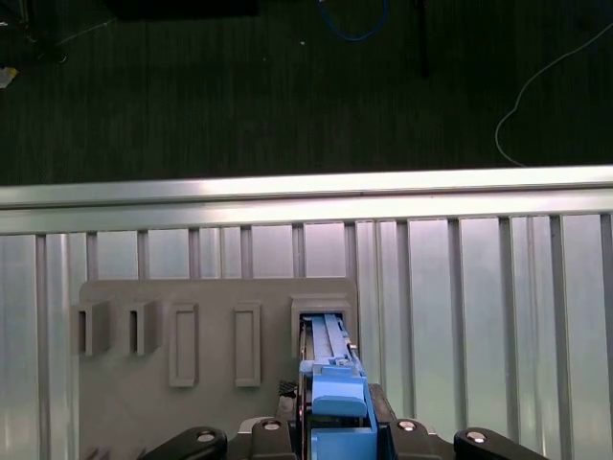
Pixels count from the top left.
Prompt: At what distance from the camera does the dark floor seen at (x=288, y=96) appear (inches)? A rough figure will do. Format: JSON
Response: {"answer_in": 44}

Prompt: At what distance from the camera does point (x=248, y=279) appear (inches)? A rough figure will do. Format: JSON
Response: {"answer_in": 11}

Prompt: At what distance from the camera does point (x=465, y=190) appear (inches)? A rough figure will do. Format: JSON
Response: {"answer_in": 12}

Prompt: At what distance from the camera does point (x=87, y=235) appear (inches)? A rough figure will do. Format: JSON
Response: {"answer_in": 11}

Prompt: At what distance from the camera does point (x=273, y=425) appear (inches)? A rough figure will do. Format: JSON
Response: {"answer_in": 4}

